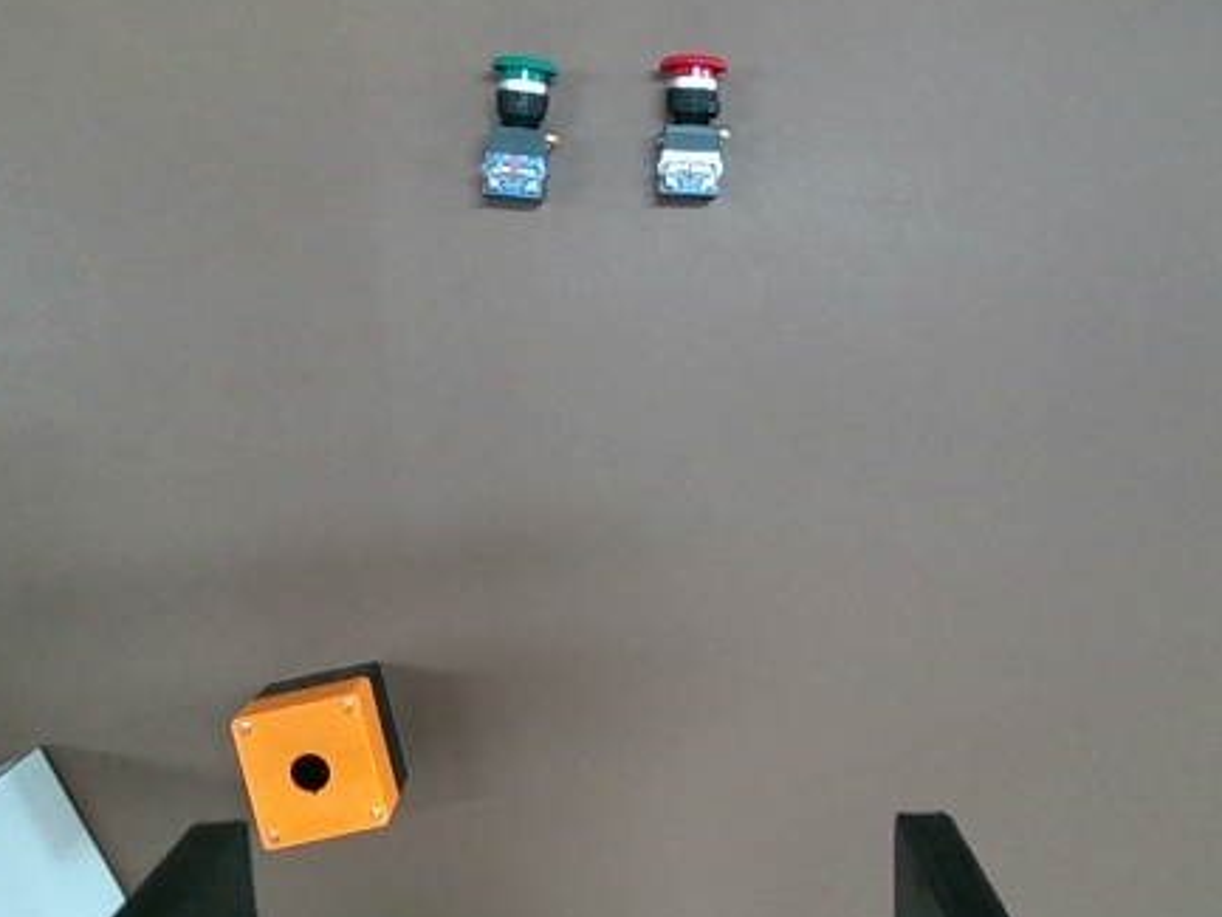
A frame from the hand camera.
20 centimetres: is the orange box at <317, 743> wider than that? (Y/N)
N.

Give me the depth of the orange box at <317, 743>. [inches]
About 23.8 inches.

